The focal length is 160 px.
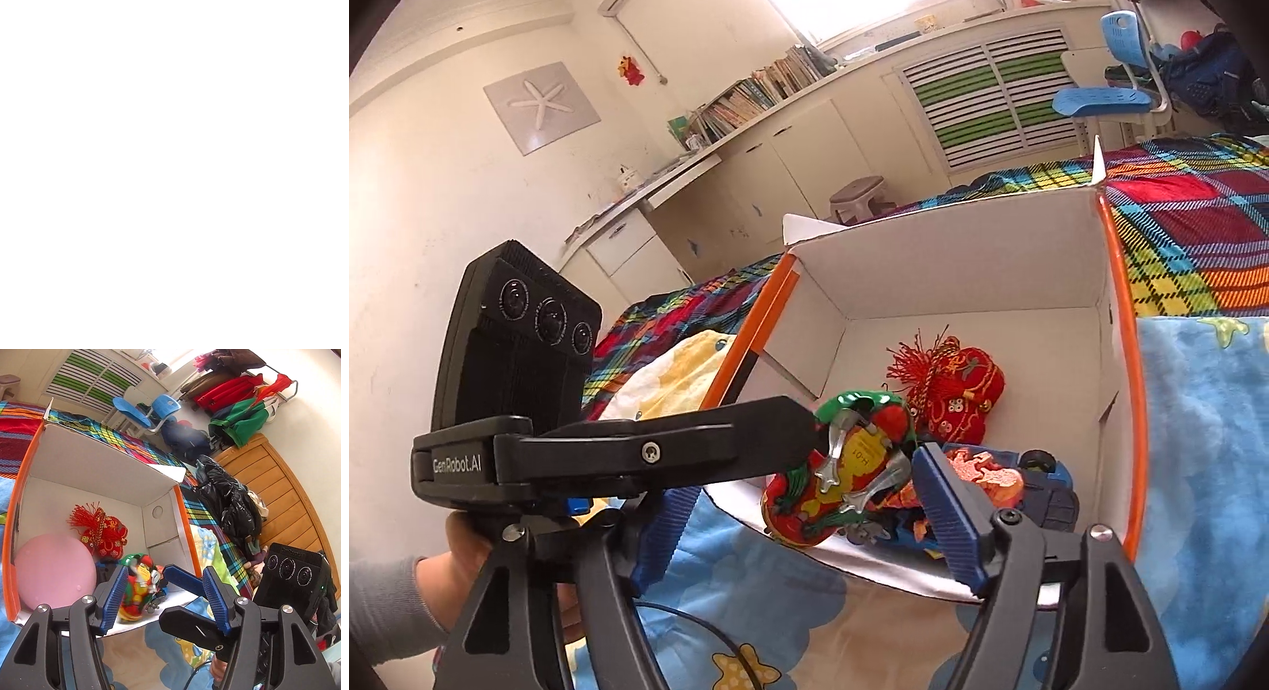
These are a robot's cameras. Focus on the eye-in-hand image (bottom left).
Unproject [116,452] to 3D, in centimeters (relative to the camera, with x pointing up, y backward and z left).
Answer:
(8.2, -17.7, 6.4)

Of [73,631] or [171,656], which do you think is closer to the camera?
[73,631]

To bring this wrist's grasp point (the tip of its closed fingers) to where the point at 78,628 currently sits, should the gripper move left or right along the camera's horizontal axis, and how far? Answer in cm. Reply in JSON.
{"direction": "left", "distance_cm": 3.5}

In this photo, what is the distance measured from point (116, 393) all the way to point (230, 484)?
1.512m

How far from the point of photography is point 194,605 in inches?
11.96

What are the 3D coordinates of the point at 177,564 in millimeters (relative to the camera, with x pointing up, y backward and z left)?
(-69, -241, -10)

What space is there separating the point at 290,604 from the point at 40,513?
287mm

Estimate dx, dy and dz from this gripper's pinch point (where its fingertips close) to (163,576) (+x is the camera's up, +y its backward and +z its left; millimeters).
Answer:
(-20, -34, 2)

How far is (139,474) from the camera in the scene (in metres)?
0.227

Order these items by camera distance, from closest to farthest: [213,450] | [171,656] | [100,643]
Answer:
[100,643]
[171,656]
[213,450]

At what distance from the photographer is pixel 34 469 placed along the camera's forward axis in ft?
0.480

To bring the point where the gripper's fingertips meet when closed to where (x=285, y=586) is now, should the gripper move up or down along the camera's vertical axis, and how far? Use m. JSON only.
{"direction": "down", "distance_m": 0.021}

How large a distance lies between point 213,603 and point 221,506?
2.367ft

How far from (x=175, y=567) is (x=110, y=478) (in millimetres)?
153

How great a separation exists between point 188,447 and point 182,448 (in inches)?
1.50

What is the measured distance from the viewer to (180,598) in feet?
0.620

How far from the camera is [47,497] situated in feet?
0.554

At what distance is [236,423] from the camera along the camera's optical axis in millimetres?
939

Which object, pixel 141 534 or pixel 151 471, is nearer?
pixel 151 471

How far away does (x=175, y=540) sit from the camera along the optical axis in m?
0.252

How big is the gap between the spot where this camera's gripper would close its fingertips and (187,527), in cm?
12.0

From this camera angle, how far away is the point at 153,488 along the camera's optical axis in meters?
0.266

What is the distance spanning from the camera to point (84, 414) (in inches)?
50.41

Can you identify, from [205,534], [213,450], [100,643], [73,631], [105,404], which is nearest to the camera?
[73,631]

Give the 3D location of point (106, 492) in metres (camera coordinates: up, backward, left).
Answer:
(0.045, -0.241, 0.101)

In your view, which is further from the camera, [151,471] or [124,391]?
[124,391]

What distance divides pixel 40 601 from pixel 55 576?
3.0 centimetres
